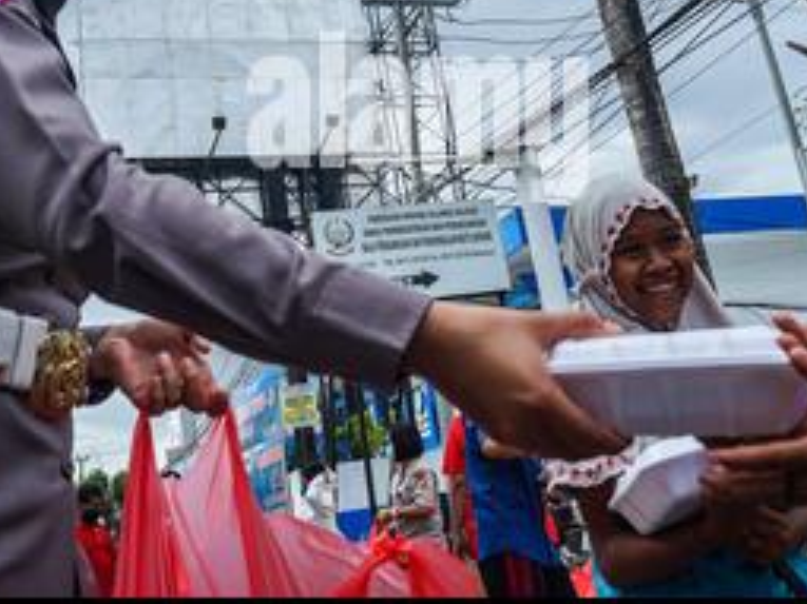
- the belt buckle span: 2.8 in
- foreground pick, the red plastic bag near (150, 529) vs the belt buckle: the belt buckle
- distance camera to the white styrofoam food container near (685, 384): 36.4 in
